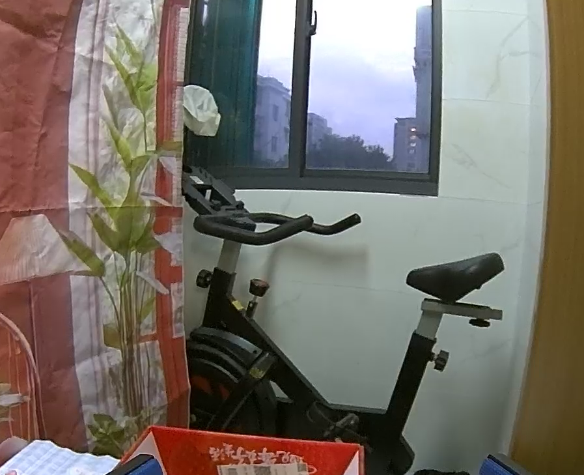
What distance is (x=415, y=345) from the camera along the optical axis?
116.6cm

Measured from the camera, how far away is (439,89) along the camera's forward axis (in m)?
1.432

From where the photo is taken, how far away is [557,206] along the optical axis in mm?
737

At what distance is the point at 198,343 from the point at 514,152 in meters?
1.087

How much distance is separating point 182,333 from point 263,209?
1.790 feet

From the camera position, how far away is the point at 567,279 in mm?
735

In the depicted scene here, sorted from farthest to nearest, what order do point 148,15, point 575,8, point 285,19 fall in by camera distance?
1. point 285,19
2. point 148,15
3. point 575,8

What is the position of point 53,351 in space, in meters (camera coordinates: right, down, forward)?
(-0.490, 0.209, 0.884)

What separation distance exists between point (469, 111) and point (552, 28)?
0.655 meters

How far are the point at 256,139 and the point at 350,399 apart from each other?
3.289 feet

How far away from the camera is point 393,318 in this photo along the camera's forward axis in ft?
4.815

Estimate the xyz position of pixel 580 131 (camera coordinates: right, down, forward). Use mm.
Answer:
(479, -205, 712)

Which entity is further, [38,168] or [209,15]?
[209,15]

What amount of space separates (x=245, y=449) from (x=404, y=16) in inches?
58.15

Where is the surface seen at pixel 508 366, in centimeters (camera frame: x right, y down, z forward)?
(65.7, 37.0, 132.5)

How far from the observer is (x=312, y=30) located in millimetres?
1687

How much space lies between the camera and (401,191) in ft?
4.900

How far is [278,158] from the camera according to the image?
1.770 metres

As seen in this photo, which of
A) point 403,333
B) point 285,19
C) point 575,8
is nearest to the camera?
point 575,8

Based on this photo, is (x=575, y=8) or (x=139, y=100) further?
(x=139, y=100)

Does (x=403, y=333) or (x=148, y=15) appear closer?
(x=148, y=15)

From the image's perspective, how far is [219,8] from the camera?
1.902m

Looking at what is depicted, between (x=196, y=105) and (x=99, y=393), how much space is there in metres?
1.111
